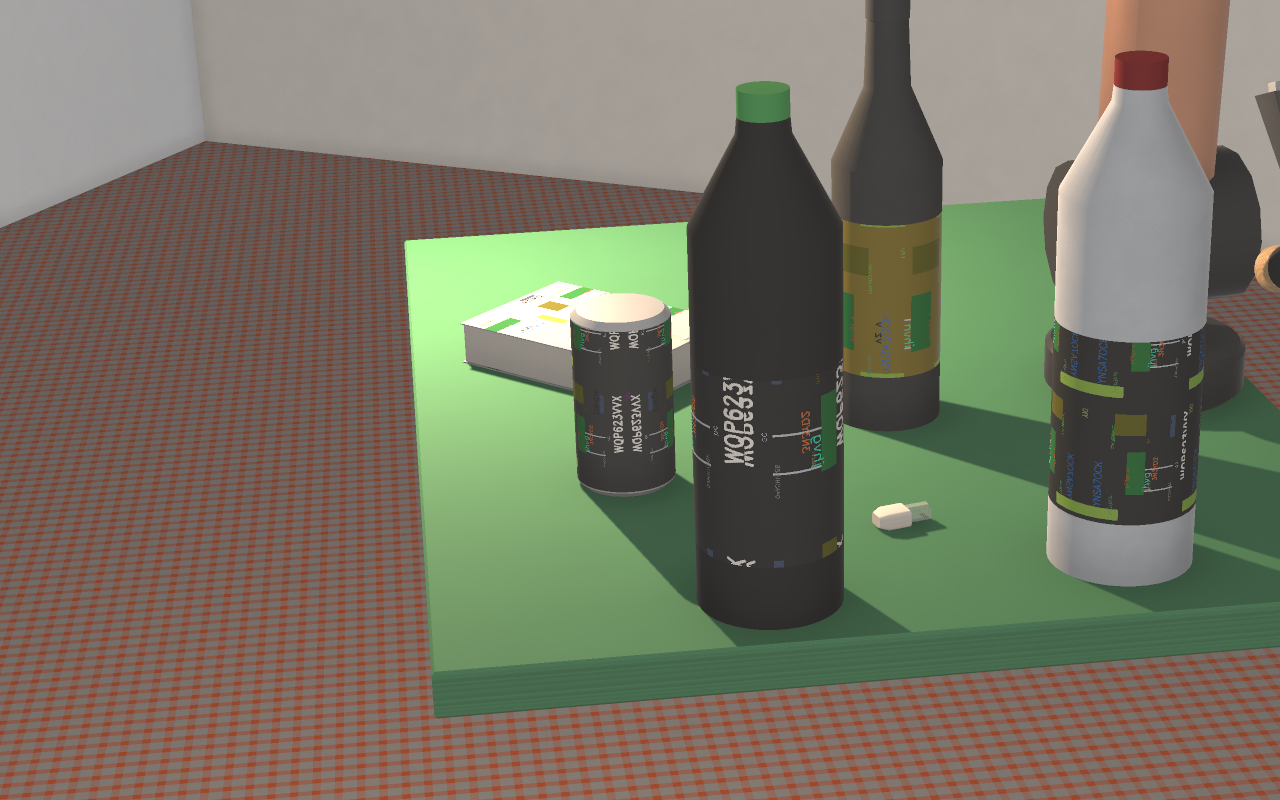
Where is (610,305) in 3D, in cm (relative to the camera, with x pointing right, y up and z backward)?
(-1.9, 6.2, -152.8)

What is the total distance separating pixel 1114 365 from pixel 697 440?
0.801 ft

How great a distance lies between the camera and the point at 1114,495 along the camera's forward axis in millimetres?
1374

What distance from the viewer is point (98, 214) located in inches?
211.77

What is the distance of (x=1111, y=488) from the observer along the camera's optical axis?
1.37 metres

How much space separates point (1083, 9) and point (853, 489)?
3.49m

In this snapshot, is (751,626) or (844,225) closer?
(751,626)

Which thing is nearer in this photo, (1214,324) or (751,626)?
(751,626)

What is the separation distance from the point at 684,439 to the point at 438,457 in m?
0.17

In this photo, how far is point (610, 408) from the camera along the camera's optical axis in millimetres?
1515

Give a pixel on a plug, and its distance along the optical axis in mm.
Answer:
(900, 515), 1475 mm

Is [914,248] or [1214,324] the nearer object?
[914,248]

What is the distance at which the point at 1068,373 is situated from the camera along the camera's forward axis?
4.489 feet

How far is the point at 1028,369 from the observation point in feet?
5.68

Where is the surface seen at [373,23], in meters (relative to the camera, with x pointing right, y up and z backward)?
(-0.640, 0.905, -5.611)

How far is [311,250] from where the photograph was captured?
5070 mm

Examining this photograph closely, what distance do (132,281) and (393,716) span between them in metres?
2.04

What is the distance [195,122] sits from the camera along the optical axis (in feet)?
19.39

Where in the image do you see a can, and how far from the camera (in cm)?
(623,394), 151.0 cm
